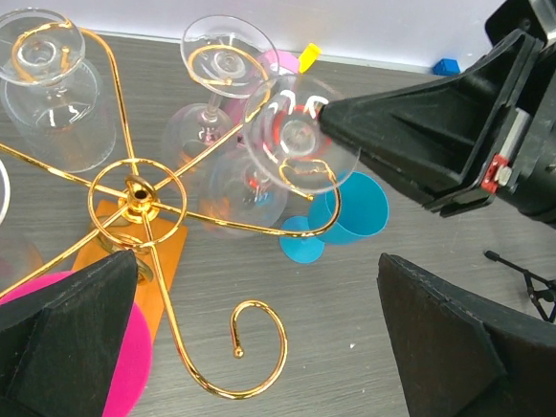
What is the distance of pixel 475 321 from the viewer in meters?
0.084

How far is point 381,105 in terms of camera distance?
0.749 ft

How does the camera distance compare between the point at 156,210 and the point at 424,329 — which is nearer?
the point at 424,329

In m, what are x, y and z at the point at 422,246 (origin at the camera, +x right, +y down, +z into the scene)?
(0.246, 0.065, 0.715)

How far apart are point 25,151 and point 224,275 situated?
313 millimetres

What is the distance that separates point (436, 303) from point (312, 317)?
20.28 inches

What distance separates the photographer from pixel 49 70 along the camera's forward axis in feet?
0.784

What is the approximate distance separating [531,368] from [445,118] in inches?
7.42

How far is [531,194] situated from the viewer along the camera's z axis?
0.230 metres

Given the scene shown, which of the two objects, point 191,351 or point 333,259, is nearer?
point 191,351

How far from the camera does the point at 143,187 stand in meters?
0.231

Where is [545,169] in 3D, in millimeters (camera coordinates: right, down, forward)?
(140, -20, 220)

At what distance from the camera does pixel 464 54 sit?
89.4 centimetres

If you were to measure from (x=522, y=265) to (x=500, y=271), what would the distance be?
0.063 metres

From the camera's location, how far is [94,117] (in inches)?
11.28

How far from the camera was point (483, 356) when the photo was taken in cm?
7.9

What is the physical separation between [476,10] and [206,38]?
2.277 ft

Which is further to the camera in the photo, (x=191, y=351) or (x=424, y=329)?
(x=191, y=351)

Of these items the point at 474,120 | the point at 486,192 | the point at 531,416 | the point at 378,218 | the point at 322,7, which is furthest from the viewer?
the point at 322,7

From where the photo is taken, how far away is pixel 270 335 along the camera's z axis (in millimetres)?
565

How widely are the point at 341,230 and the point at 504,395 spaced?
40.9 cm

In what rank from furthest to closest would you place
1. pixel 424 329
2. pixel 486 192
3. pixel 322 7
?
pixel 322 7
pixel 486 192
pixel 424 329

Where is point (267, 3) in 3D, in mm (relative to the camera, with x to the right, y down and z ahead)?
(-18, -333, 666)
